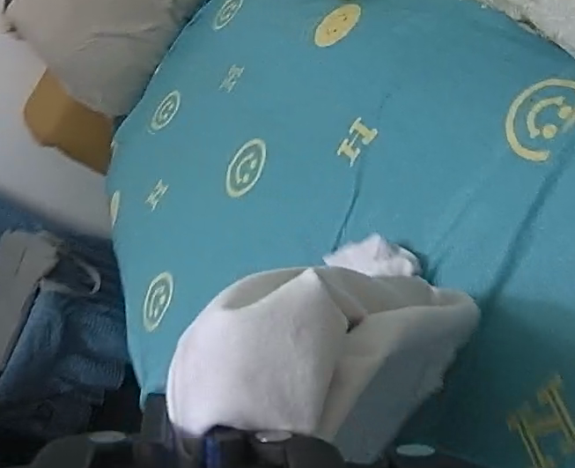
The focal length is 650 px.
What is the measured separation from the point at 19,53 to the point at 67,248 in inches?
18.13

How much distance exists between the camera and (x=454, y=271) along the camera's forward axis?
0.46 meters

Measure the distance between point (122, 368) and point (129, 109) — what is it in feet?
1.74

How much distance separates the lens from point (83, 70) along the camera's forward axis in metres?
1.24

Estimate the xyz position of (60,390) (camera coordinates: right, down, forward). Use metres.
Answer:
(-0.465, 0.327, 1.272)

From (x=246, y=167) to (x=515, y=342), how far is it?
0.47 m

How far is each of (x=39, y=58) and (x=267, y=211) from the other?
923mm

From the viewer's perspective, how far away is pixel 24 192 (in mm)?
1509

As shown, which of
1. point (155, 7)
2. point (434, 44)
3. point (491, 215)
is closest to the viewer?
point (491, 215)

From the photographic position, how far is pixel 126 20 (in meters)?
1.19

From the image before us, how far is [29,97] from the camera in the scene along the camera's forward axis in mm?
1379

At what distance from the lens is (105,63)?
122.2 cm

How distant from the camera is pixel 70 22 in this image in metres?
1.19

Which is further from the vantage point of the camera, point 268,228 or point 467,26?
point 268,228

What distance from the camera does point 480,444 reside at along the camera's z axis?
0.37 meters

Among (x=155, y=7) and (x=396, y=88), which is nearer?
(x=396, y=88)

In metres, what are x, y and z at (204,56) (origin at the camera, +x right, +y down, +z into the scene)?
(-0.135, -0.302, 1.082)

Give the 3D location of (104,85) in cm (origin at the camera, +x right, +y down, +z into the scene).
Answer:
(-36.0, -29.9, 125.0)

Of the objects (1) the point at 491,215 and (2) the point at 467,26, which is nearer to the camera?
(1) the point at 491,215

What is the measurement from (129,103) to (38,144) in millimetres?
333

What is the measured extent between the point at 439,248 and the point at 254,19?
627 millimetres

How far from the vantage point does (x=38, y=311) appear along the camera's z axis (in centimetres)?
117.7

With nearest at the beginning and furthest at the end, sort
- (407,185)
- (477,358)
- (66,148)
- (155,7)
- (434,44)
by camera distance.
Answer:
(477,358) < (407,185) < (434,44) < (155,7) < (66,148)
